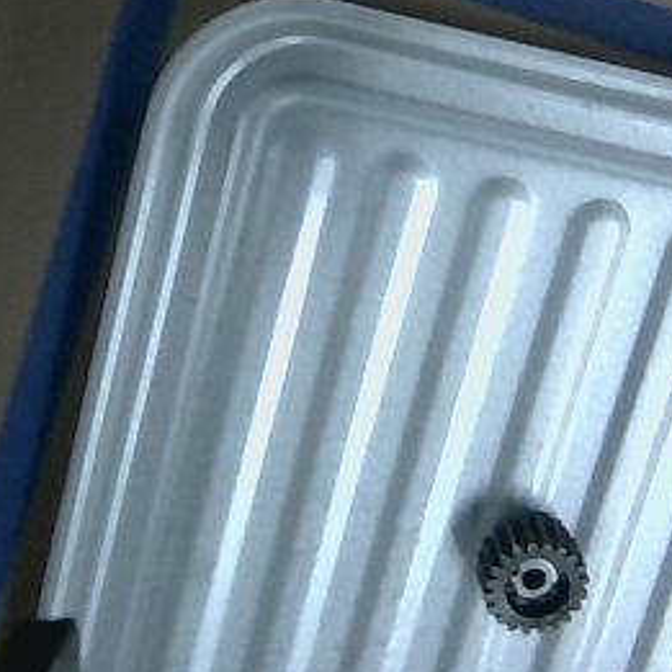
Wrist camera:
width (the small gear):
0.02 m
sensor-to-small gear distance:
0.24 m
